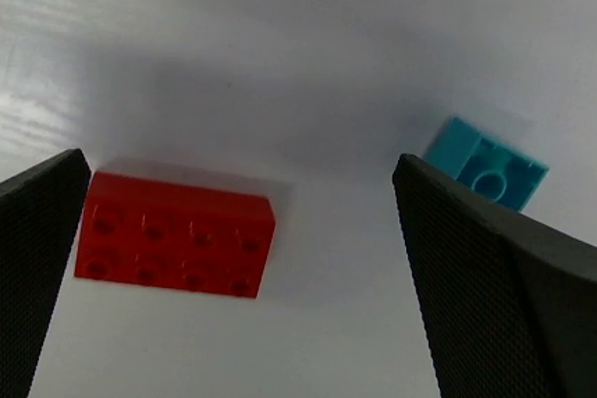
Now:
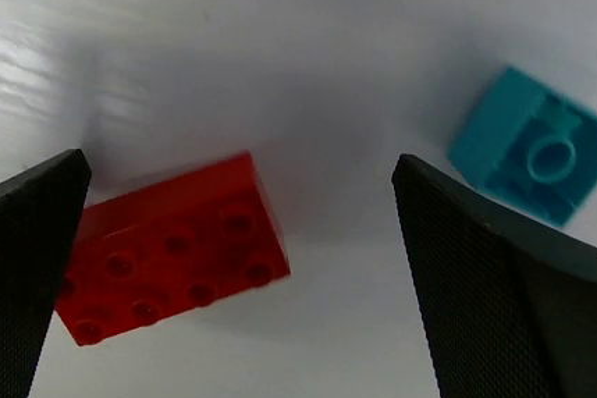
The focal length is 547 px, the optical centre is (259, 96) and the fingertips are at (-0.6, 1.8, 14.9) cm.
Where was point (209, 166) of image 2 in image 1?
[229, 192]
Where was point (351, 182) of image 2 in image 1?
[336, 205]
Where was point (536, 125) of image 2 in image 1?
[476, 163]
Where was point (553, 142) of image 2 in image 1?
[488, 175]
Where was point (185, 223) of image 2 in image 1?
[203, 223]
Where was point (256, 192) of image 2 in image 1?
[270, 227]
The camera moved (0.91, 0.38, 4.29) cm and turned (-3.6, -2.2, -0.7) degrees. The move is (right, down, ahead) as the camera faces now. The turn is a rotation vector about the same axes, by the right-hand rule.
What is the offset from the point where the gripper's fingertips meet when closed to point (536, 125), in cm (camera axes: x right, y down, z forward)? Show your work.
Same point in image 1: (476, 163)
Lens distortion: small
Corrected for the turn = (476, 163) rotated by (3.6, 2.2, 0.7) degrees = (499, 132)
Shift in x = 499 - 536 = -37 px
Pixels from centre = 499 - 259 = 240 px
Depth = (focal length * move right - pixels from centre * move ahead) / shift = (547 * 0.91 - 240 * 4.29) / (-37) = (497.77 - 1029.6) / (-37) = -531.83 / (-37) = 14.4 cm
Right of the camera = (x - centre x) * depth / focal length = (536 - 259) * 14.4 / 547 = 7.3 cm
Down from the camera = (y - centre y) * depth / focal length = (125 - 96) * 14.4 / 547 = 0.8 cm
From the fingertips = (right, down, depth) - fingertips = (7.3, 0.8, 14.4) - (-0.6, 1.8, 14.9) = (7.9, -1.0, -0.5) cm
Between the fingers? no
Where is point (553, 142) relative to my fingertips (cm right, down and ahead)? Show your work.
Same point in image 1: (488, 175)
Lens distortion: small
Corrected for the turn = (488, 175) rotated by (3.6, 2.2, 0.7) degrees = (511, 144)
Shift in x = 511 - 553 = -42 px
Pixels from centre = 511 - 259 = 252 px
Depth = (focal length * move right - pixels from centre * move ahead) / shift = (547 * 0.91 - 252 * 4.29) / (-42) = (497.77 - 1081.08) / (-42) = -583.31 / (-42) = 13.9 cm
Right of the camera = (x - centre x) * depth / focal length = (553 - 259) * 13.9 / 547 = 7.5 cm
Down from the camera = (y - centre y) * depth / focal length = (142 - 96) * 13.9 / 547 = 1.2 cm
From the fingertips = (right, down, depth) - fingertips = (7.5, 1.2, 13.9) - (-0.6, 1.8, 14.9) = (8.1, -0.6, -1.0) cm
Between the fingers? no
